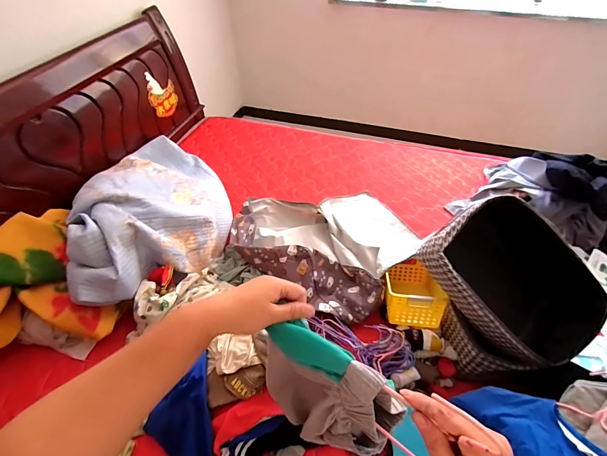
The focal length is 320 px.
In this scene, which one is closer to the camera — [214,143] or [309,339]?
[309,339]

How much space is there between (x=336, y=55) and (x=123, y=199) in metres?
2.104

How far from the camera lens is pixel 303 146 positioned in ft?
6.019

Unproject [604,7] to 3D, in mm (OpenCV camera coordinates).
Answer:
(1593, -1168, 1706)

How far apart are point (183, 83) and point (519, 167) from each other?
1.697 m

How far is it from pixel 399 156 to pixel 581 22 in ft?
4.388

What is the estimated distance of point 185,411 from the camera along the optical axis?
861 mm

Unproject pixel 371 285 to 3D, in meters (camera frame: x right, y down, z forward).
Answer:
(0.229, 0.193, 1.085)

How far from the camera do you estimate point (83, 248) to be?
0.965 meters

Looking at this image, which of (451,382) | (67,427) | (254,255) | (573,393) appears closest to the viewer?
(67,427)

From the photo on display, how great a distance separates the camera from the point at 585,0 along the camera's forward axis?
5.644 ft

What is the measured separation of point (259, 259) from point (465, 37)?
6.990ft

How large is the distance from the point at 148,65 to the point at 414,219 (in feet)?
4.644

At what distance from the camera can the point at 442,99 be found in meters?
2.442

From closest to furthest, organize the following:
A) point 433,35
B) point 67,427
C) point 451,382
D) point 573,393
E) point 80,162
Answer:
point 67,427 < point 573,393 < point 451,382 < point 80,162 < point 433,35

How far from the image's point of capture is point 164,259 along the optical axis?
3.711 ft

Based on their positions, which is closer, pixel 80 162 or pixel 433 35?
pixel 80 162

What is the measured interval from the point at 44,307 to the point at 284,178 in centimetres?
107.4

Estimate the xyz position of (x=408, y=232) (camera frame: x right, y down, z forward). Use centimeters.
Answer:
(43.9, 1.8, 134.9)

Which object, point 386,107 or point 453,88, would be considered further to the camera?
point 386,107

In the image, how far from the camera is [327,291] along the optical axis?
1.173 metres

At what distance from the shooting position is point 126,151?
4.960ft

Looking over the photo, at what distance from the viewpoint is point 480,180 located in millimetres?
1560
